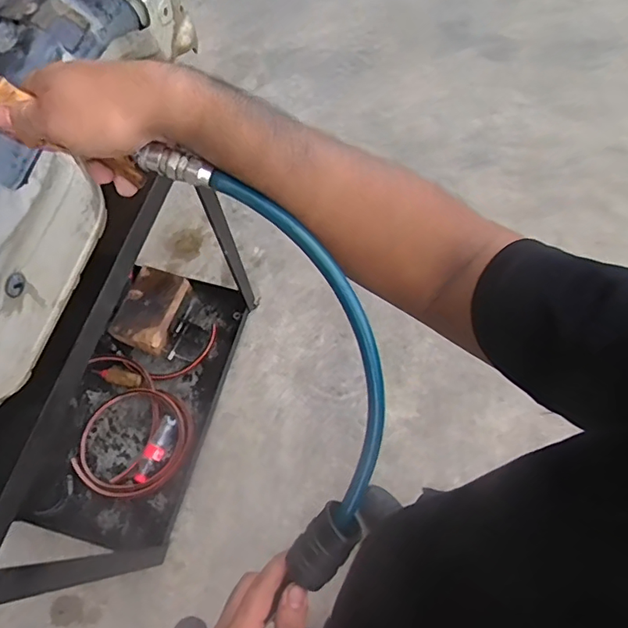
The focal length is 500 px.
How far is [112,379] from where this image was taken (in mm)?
1464

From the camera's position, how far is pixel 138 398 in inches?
58.37

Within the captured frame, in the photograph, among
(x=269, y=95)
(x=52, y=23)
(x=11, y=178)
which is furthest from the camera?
(x=269, y=95)

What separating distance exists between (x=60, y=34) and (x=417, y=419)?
4.472 ft

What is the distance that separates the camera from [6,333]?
610 mm

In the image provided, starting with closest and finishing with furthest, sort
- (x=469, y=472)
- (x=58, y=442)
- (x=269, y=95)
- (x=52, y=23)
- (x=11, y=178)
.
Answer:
(x=11, y=178)
(x=52, y=23)
(x=58, y=442)
(x=469, y=472)
(x=269, y=95)

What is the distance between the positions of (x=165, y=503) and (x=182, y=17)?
1.208 m

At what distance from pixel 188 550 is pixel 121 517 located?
0.212 meters

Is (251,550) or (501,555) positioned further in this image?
(251,550)

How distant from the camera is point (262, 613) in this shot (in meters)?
0.371

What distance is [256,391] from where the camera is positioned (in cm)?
157.4

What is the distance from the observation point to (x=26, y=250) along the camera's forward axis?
1.969ft

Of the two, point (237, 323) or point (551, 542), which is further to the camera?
point (237, 323)

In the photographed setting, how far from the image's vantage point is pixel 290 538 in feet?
4.748

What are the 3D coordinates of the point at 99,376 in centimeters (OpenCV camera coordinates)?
(-62.7, 18.2, 145.9)

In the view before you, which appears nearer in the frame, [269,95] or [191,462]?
[191,462]

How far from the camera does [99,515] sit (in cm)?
137.6

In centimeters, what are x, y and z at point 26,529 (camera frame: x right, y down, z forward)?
(-78.6, 59.0, 136.3)

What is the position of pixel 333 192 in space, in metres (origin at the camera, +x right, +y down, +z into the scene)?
(0.013, -0.084, 0.345)

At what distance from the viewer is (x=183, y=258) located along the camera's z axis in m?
1.738

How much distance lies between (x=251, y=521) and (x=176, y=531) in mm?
211

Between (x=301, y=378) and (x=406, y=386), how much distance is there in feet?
1.131

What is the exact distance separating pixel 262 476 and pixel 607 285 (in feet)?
4.301
